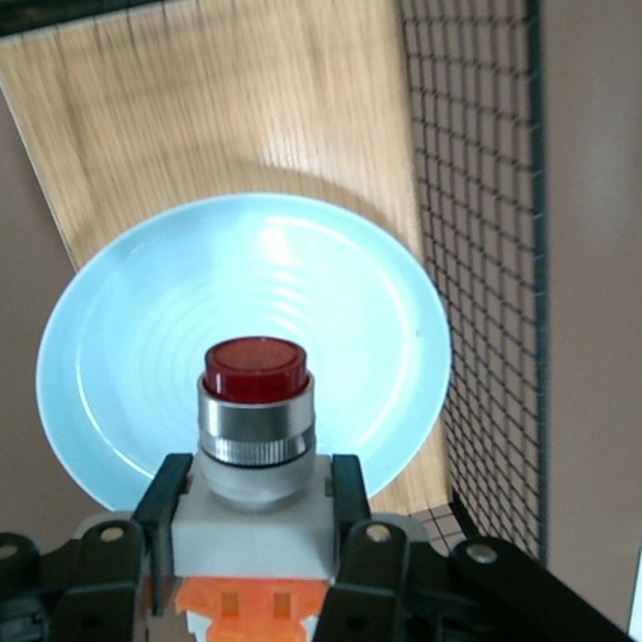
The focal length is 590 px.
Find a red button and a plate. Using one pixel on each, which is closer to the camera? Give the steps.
Red button: at (256, 369), depth ≈ 12.5 cm
Plate: at (297, 269), depth ≈ 26.4 cm
Compare the depths: 12.5 < 26.4
Answer: red button
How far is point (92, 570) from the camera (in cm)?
10.2
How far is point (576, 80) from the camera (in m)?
0.412
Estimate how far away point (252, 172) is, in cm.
24.6
